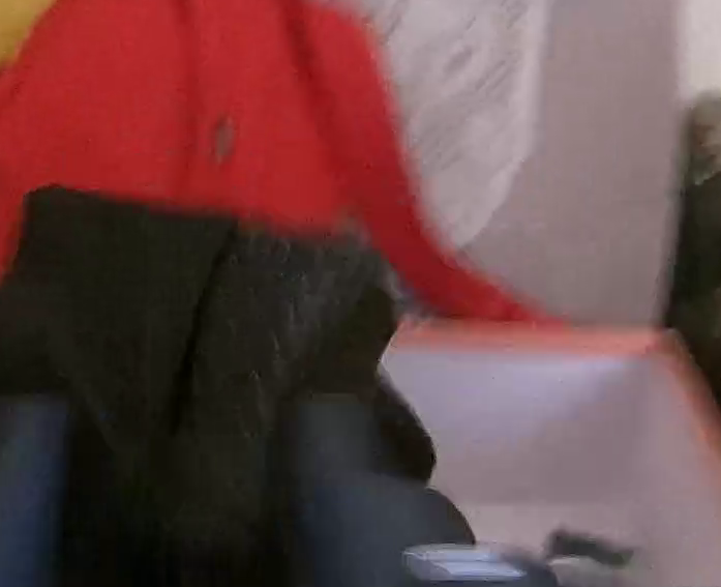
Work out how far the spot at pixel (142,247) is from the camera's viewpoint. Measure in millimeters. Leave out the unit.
116

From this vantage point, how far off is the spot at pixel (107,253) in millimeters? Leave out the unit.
116

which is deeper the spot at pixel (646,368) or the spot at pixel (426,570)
spot at pixel (646,368)

